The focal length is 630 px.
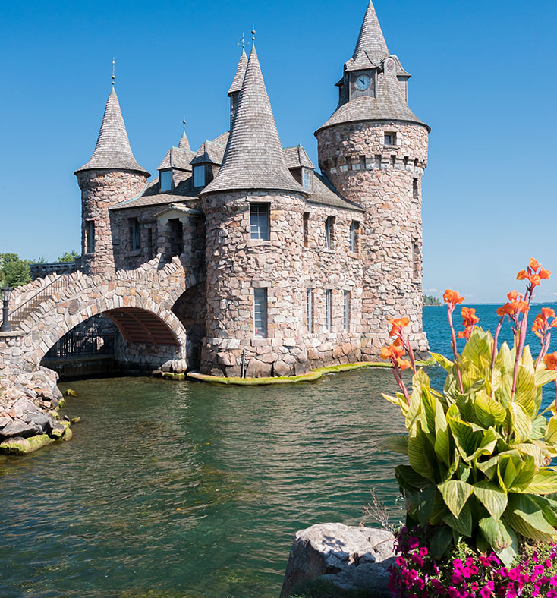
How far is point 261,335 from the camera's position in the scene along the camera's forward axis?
1045 inches

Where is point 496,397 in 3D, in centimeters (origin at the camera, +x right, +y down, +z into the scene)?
(165, 75, 487)

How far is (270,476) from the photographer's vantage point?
13.4 m

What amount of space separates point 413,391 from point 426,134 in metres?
32.0

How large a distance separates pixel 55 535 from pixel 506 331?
5702cm

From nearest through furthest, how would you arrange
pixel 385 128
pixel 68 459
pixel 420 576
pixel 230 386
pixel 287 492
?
pixel 420 576 → pixel 287 492 → pixel 68 459 → pixel 230 386 → pixel 385 128

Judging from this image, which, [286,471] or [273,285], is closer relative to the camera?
[286,471]

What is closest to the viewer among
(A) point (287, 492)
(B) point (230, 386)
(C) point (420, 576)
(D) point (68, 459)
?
(C) point (420, 576)

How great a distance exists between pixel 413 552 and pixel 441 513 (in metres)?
0.36

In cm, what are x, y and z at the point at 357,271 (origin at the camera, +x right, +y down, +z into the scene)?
(417, -148, 3377)

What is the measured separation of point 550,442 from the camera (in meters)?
4.93

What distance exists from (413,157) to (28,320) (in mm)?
21677

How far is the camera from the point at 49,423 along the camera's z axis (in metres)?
16.3

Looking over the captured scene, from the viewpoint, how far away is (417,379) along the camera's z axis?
5.22m

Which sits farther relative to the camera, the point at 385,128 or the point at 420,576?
the point at 385,128

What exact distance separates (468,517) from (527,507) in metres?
0.44

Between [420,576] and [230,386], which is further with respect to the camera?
[230,386]

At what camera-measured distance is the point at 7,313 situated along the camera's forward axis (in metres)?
20.9

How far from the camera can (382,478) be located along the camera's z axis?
1331 cm

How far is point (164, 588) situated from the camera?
8.05 m

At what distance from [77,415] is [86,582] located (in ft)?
39.9

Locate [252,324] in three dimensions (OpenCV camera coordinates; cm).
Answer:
(-111, 107, 2637)

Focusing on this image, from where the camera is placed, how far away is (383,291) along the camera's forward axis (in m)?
34.0
